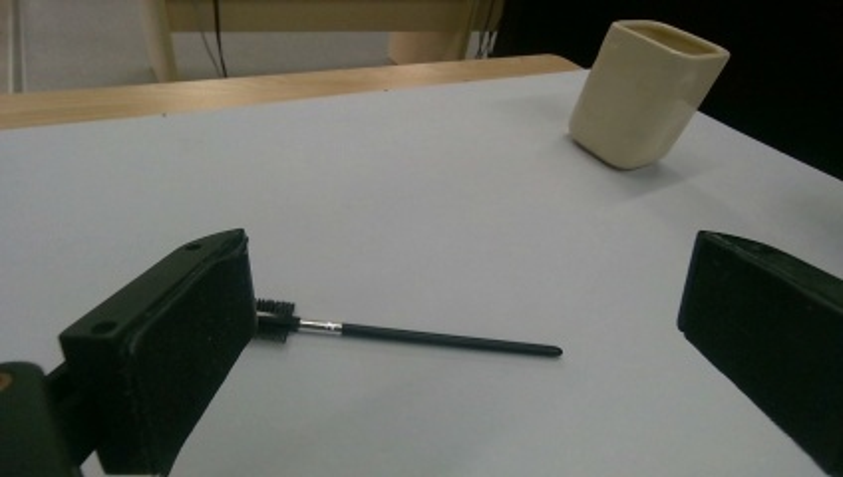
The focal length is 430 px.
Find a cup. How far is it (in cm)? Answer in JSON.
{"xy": [657, 68], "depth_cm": 33.9}
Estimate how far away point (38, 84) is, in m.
1.602
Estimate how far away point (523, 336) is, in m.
0.235
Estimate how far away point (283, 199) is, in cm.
28.1
